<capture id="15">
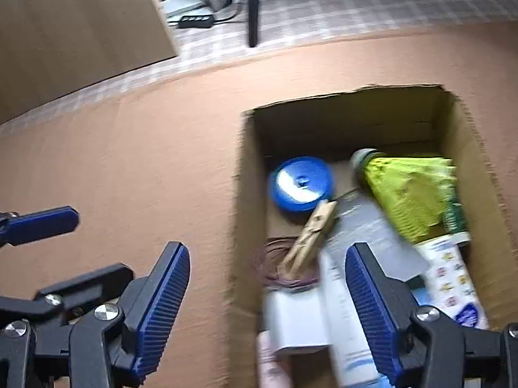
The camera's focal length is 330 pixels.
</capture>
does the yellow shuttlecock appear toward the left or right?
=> right
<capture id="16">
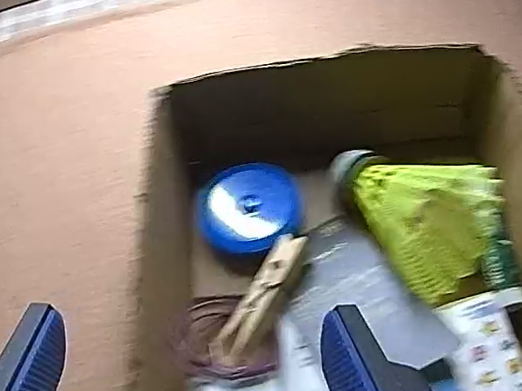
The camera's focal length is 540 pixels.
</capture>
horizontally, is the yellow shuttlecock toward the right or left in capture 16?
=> right
